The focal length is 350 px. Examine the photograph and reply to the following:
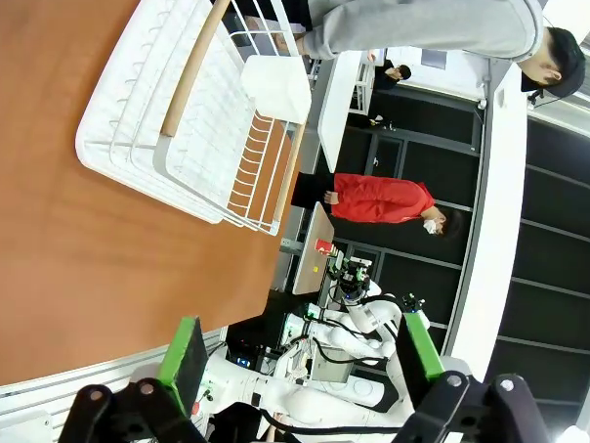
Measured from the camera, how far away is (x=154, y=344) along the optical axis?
1.877 feet

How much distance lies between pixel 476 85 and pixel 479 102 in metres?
0.204

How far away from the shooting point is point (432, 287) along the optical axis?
354.5 centimetres

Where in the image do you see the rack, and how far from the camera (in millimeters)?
(194, 114), 554 millimeters

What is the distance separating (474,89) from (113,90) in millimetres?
4169

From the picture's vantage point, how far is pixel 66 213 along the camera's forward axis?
33.6 centimetres

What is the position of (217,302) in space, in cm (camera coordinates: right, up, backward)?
(-18.5, -19.3, -81.7)

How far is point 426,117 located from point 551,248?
2.076m

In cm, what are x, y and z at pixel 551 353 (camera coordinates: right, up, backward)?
(287.6, -146.9, -303.3)

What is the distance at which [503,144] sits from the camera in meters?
3.258

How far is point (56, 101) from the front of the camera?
284mm

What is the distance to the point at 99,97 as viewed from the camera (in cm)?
33.7

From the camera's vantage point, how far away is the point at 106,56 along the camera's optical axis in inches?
13.13

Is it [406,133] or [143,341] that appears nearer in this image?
[143,341]

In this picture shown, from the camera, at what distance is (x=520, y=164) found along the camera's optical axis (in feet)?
10.490

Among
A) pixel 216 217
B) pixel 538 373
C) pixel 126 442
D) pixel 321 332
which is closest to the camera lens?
pixel 126 442

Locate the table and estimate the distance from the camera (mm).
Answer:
[53, 211], 315 mm

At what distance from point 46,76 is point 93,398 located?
0.317 metres

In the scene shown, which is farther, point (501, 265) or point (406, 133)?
point (406, 133)
